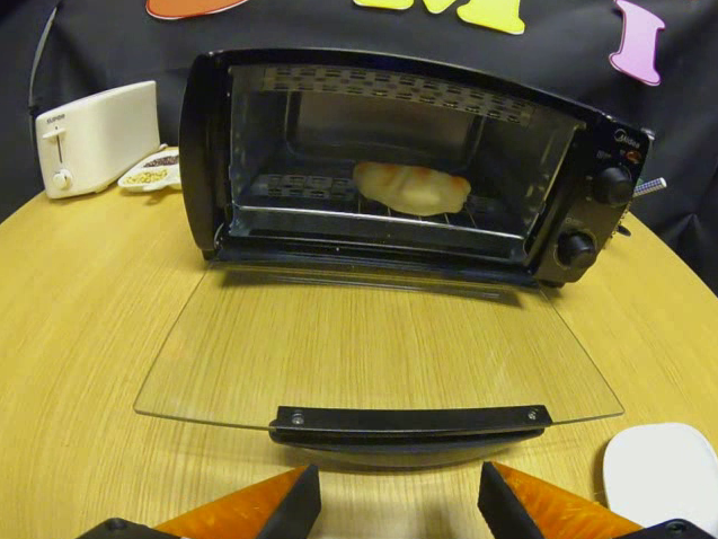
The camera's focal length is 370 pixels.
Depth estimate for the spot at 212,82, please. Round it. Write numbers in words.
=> Seven inches.
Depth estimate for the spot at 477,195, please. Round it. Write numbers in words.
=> Thirteen inches.
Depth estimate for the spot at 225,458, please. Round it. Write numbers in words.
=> Six inches.
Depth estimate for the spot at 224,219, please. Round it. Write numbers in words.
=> Ten inches.
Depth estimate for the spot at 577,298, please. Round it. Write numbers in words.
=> Eleven inches.
